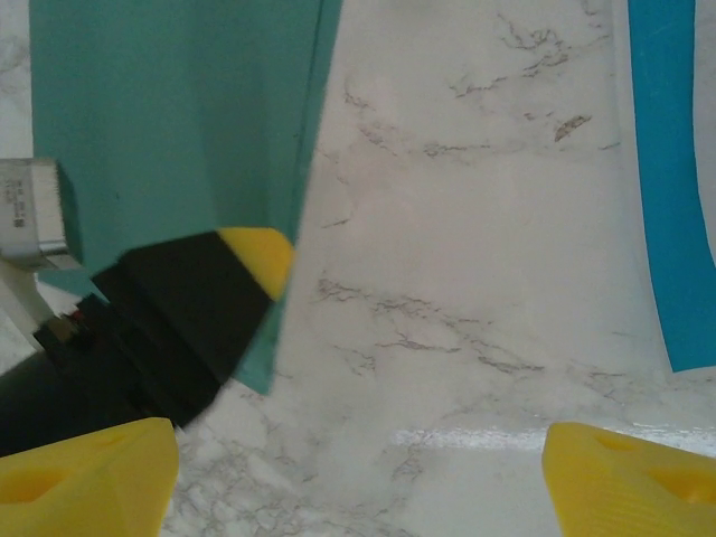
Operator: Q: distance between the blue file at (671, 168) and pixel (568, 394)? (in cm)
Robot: 10.2 cm
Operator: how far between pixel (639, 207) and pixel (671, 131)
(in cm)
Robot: 2.9 cm
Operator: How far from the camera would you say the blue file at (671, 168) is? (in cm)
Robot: 16.1 cm
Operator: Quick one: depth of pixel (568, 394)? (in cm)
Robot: 19.7 cm
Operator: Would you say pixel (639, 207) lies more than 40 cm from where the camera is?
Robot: no
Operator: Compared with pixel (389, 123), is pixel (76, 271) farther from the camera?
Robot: yes
